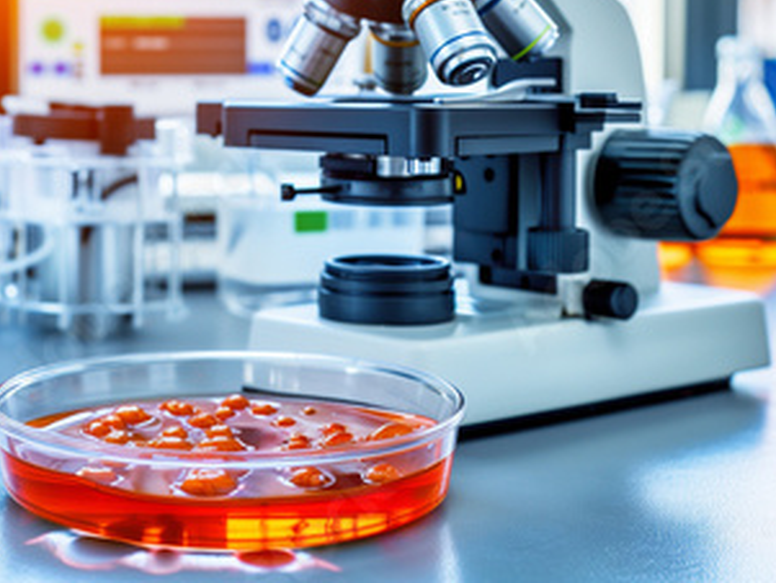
3D distance between the petri dish located at (233, 465) and the microscope base located at (550, 352) (m):
0.146
real length of the petri dish located at (233, 465) (m):
0.104
the petri dish located at (233, 465) depth (m):
0.435
